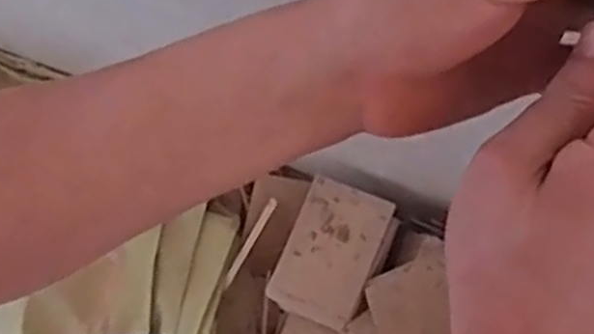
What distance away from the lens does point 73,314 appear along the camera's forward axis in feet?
4.244

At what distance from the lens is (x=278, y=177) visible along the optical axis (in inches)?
51.72

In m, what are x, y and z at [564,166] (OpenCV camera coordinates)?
(0.091, 0.000, 0.266)

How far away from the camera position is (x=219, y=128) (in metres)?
0.318

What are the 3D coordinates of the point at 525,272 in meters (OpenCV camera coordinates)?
(0.081, 0.038, 0.277)

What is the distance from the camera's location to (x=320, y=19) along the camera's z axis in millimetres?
301

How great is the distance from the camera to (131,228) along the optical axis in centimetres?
34.8

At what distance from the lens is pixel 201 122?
0.316 meters

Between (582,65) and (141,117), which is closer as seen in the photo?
(582,65)

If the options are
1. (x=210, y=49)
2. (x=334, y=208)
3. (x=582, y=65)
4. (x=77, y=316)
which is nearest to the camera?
(x=582, y=65)

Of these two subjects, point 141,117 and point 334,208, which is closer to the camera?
point 141,117

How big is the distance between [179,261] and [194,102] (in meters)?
1.002

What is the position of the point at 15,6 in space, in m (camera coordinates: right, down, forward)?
(-0.322, -0.184, 0.871)

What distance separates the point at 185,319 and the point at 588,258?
1.036 metres

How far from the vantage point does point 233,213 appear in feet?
4.240

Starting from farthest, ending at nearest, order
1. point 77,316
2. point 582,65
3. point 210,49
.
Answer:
point 77,316, point 210,49, point 582,65

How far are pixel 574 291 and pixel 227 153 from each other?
14.6 cm

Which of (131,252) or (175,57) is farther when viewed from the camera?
(131,252)

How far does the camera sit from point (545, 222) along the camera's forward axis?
26.4 centimetres

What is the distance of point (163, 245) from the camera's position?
1.309 meters

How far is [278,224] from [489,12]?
3.387ft

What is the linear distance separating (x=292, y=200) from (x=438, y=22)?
103.4cm
